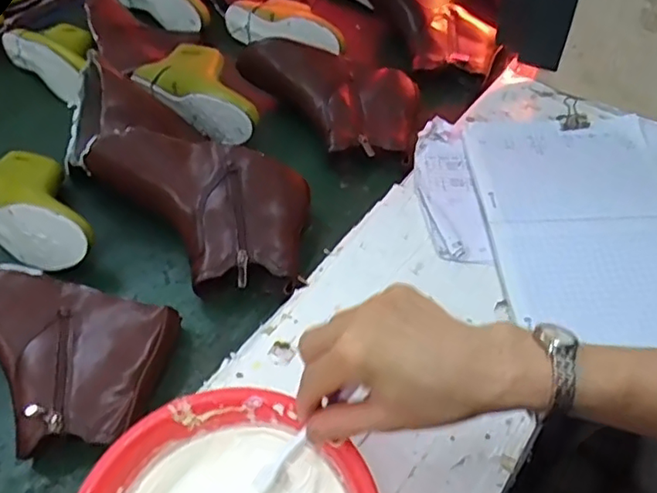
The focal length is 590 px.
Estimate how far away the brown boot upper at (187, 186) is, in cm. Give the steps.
Edge pixels: (73, 125), (299, 261)
True span ~ 29.3 cm
Span in the image = sqrt((299 - 73)**2 + (261 - 125)**2) = 264 px
Depth = focal length * true span / span in the image = 590 * 29.3 / 264 = 65.5 cm
